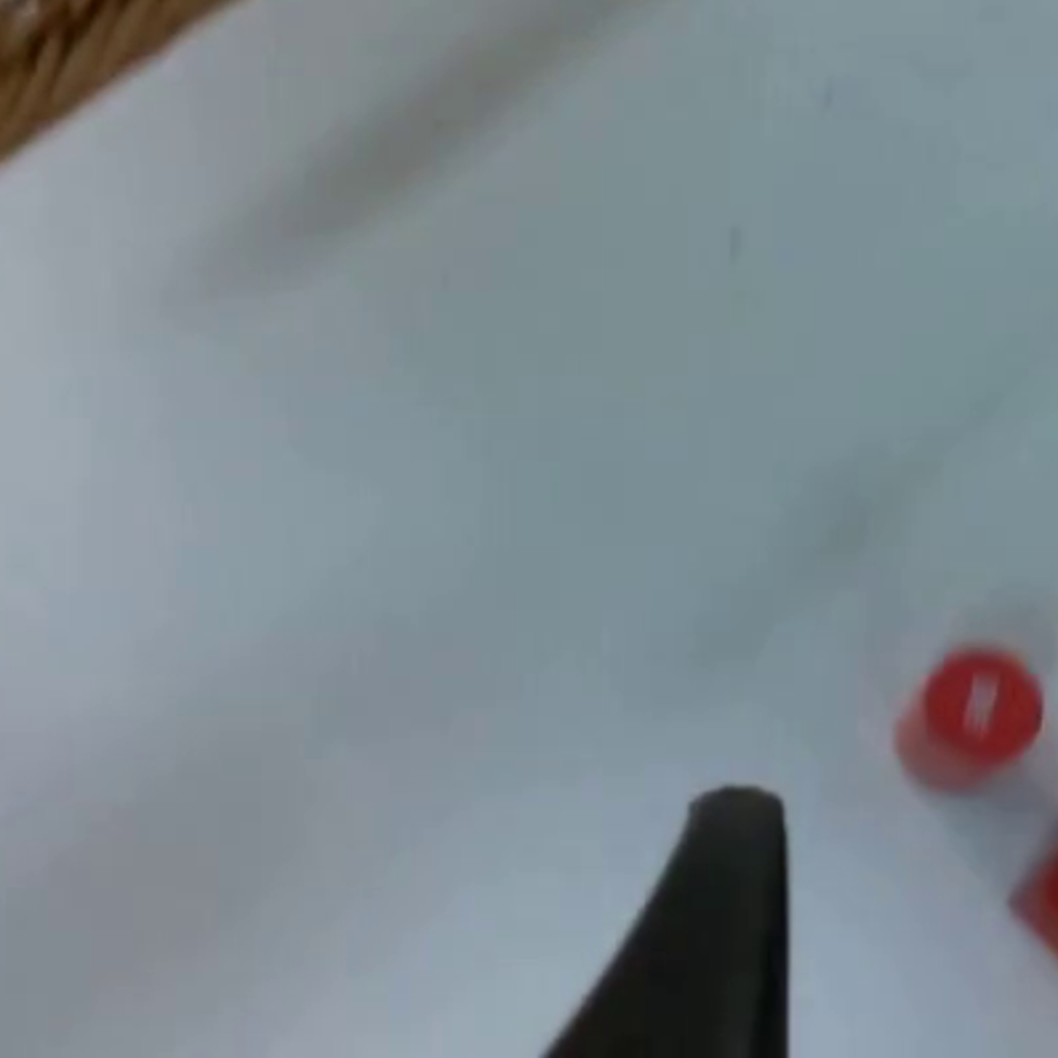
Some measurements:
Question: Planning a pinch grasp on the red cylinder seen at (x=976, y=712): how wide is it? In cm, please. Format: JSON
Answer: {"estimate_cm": 2.8}

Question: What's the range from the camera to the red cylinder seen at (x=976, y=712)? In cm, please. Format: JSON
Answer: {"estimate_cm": 39.2}

